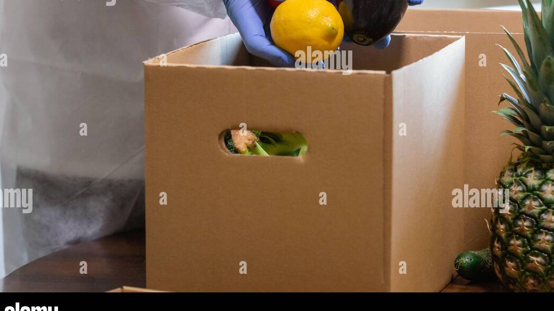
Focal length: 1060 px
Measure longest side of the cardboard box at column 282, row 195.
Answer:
about 0.303 m
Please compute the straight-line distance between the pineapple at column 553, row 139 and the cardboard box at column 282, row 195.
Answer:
about 0.290 m
